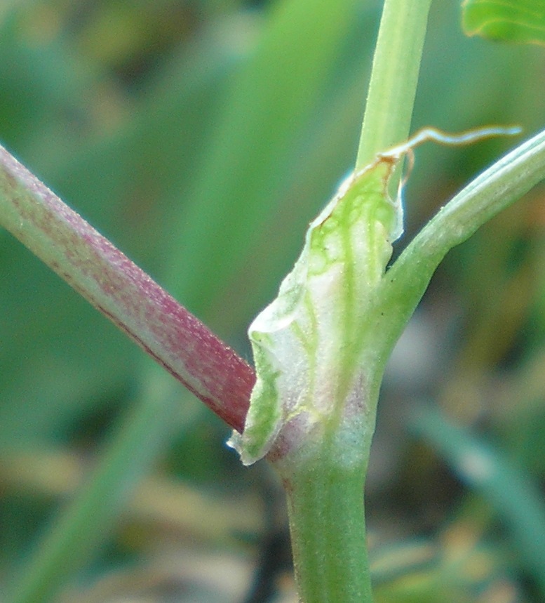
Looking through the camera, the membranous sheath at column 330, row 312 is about 4.0 centimeters away.
